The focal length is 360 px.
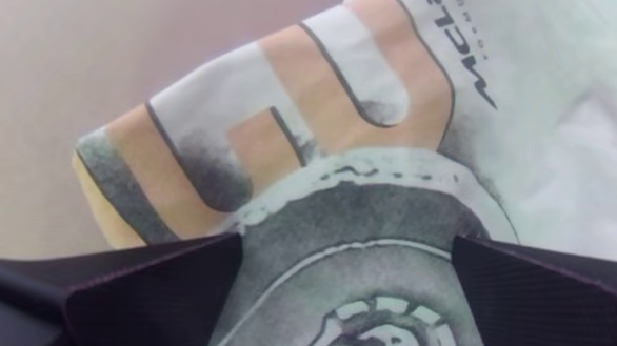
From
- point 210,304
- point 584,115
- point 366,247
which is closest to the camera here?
point 210,304

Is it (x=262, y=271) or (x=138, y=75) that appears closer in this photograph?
(x=262, y=271)

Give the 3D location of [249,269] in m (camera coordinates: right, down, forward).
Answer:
(-0.019, 0.030, 0.109)

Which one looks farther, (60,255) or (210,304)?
(60,255)

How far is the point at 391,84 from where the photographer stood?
4.24 inches

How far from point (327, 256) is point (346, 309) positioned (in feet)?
0.063

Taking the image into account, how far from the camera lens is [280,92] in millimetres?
105

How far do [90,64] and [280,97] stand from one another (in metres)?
0.117

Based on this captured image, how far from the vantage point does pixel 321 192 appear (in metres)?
0.109

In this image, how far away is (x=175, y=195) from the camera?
101 millimetres

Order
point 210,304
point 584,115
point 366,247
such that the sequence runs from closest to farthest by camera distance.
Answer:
point 210,304, point 366,247, point 584,115

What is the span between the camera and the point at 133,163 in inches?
3.89

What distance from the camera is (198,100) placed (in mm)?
102

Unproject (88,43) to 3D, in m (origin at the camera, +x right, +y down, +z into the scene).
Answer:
(-0.115, -0.064, 0.153)

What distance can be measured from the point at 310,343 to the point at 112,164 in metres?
0.084

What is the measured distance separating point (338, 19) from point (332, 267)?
7.7 centimetres

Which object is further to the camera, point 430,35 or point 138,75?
point 138,75

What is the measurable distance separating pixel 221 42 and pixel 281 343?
0.139m

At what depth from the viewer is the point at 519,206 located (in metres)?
0.127

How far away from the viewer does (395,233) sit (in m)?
0.112

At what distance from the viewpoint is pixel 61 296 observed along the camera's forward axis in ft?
0.141

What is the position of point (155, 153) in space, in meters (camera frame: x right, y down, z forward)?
(-0.045, -0.005, 0.100)

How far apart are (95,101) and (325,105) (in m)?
0.119
